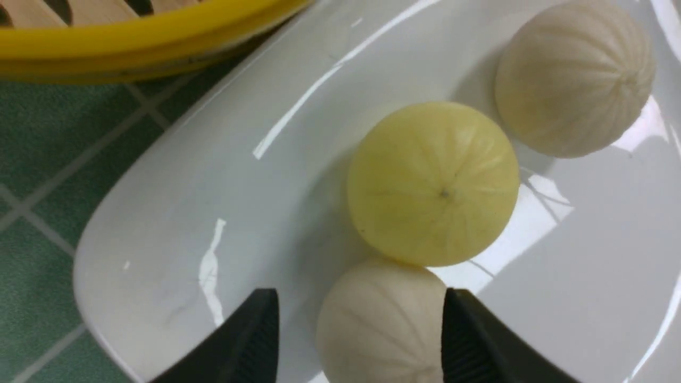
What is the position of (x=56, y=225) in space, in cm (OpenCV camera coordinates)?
(-8.8, 0.9, 14.9)

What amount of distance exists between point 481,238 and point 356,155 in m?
0.044

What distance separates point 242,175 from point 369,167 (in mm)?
45

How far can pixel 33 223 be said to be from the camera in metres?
0.147

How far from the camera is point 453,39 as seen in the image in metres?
0.169

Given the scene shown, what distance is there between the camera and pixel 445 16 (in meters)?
0.165

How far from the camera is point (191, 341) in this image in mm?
160

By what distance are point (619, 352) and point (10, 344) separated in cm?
24.6

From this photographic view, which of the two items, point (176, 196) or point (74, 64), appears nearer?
point (74, 64)

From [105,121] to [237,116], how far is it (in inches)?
1.58

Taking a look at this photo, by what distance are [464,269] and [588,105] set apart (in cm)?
7.7

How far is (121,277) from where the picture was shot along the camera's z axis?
0.463ft

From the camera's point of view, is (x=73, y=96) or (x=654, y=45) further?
(x=654, y=45)

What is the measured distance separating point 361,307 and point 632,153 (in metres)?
0.142

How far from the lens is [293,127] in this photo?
15.7 centimetres

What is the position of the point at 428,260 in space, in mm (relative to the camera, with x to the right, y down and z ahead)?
(25, 19, 143)

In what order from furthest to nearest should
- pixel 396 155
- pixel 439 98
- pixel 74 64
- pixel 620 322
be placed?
pixel 620 322 > pixel 439 98 > pixel 396 155 > pixel 74 64

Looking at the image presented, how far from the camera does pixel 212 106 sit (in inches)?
5.37

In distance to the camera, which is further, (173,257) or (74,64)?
(173,257)

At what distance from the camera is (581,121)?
0.149 metres

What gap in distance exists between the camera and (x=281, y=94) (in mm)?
151

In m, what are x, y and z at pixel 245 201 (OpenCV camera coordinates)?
(-0.032, 0.001, 0.158)

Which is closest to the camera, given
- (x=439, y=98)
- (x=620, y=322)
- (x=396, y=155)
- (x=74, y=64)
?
(x=74, y=64)
